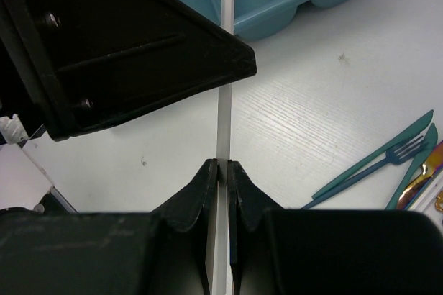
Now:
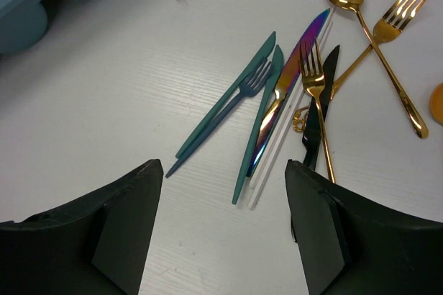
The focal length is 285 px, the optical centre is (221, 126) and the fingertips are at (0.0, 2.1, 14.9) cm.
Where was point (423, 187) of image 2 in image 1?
out of view
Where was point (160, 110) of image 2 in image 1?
[304, 151]
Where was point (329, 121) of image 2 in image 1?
out of view
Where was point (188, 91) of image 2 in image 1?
[334, 142]
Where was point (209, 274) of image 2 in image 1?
out of view
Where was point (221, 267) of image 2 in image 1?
out of view
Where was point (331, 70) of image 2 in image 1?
out of view
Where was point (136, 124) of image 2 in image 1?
[280, 157]
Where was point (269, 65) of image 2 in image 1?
[421, 140]
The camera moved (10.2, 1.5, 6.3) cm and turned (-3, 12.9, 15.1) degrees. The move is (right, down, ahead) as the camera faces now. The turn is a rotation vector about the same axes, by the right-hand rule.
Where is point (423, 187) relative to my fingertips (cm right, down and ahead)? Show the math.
In image 1: out of view, so can't triangulate
Estimated depth ≈ 27.2 cm
Right of the camera ≈ 19.6 cm
Down from the camera ≈ 5.9 cm
Offset = (right, down, depth) - fingertips = (19.6, 5.9, 27.2) - (0.0, 2.1, 14.9) = (19.6, 3.8, 12.3) cm
Between the fingers? no
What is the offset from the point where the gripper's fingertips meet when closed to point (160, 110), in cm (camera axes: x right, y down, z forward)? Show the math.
In image 1: (304, 151)
Lens distortion: small
Without the rotation = (304, 151) rotated by (3, -12.9, -15.1) degrees = (240, 122)
Shift in x = 240 - 160 = 80 px
Pixels from centre = 240 - 221 = 19 px
Depth = (focal length × move right - pixels from centre × move ahead) / shift = (285 × 10.2 - 19 × 6.3) / 80 = (2907 - 119.7) / 80 = 2787.3 / 80 = 34.8 cm
Right of the camera = (x - centre x) × depth / focal length = (160 - 221) × 34.8 / 285 = -7.4 cm
Down from the camera = (y - centre y) × depth / focal length = (110 - 126) × 34.8 / 285 = -2.0 cm
Offset = (right, down, depth) - fingertips = (-7.4, -2.0, 34.8) - (0.0, 2.1, 14.9) = (-7.4, -4.1, 19.9) cm
Between the fingers? no
